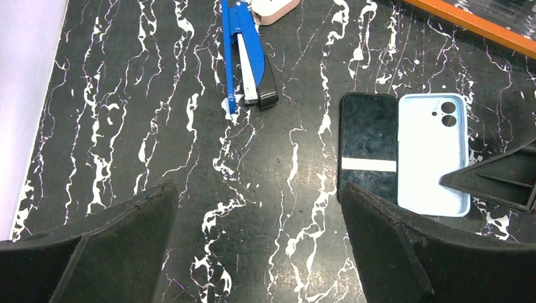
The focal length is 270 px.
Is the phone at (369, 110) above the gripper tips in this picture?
Yes.
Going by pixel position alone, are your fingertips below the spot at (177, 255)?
No.
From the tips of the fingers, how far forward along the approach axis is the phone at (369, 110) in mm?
187 millimetres.
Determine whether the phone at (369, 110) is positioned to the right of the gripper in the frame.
Yes.
